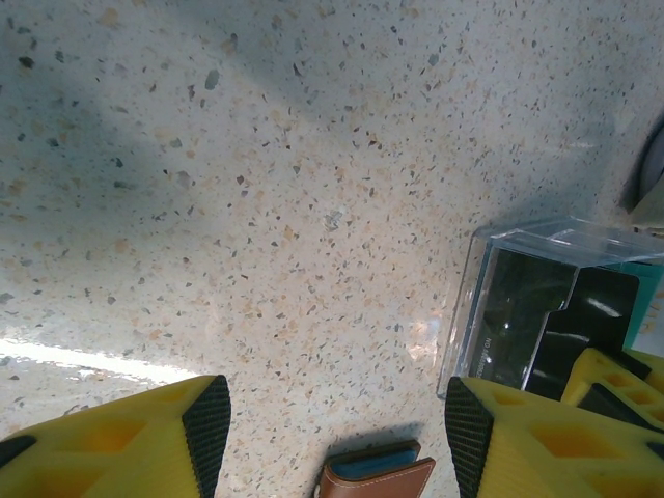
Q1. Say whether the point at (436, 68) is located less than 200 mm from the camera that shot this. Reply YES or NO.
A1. YES

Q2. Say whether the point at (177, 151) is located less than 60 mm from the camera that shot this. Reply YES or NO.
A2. NO

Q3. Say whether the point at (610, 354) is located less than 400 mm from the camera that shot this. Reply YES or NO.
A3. YES

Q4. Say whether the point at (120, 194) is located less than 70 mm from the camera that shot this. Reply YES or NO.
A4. NO

